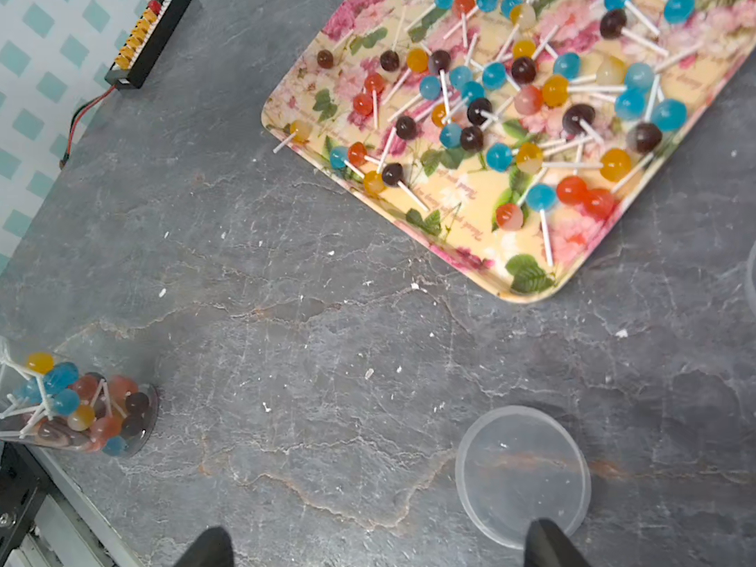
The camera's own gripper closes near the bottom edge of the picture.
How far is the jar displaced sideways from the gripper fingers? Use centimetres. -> Left by 21.5 cm
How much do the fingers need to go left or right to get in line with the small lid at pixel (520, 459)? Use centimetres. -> Right by 6.4 cm
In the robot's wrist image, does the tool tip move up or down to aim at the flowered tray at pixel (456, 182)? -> Up
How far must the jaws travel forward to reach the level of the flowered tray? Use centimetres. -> 22.1 cm
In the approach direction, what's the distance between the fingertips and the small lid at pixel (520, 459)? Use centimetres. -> 9.5 cm
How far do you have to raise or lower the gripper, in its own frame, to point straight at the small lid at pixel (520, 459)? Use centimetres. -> Down by 6.5 cm
